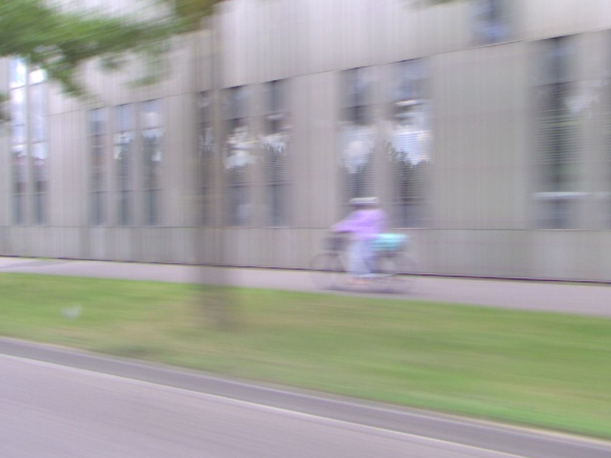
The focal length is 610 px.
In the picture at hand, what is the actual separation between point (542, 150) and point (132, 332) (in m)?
8.49

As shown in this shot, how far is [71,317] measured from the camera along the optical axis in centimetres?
917

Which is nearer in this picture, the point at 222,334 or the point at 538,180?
the point at 222,334

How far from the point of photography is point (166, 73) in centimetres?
972

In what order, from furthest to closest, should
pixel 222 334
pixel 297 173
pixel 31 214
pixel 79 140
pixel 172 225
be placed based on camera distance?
pixel 31 214 > pixel 79 140 > pixel 172 225 > pixel 297 173 > pixel 222 334

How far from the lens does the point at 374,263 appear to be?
36.9ft

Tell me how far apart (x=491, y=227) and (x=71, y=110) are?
1535 cm

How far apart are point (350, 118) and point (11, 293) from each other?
803 centimetres

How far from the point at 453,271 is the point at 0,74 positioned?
64.0 ft

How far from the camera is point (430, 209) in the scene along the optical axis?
1329cm

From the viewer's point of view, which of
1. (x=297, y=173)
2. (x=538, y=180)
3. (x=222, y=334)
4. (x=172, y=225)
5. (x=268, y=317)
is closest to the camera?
(x=222, y=334)

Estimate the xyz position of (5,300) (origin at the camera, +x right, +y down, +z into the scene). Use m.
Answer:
(-5.28, 1.22, 11.62)

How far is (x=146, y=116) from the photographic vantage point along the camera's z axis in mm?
19151

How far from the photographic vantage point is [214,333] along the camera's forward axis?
295 inches

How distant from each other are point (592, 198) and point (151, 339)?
8392 millimetres

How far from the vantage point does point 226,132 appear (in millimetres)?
17071

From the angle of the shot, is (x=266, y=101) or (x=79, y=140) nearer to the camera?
(x=266, y=101)

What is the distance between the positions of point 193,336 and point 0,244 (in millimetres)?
19974

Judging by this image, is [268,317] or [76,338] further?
[268,317]

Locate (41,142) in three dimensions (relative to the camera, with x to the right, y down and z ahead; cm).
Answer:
(-923, -297, 2278)

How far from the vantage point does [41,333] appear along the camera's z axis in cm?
795

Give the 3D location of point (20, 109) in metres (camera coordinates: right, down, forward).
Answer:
(-10.25, -4.20, 23.53)

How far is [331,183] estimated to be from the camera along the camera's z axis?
14994 mm
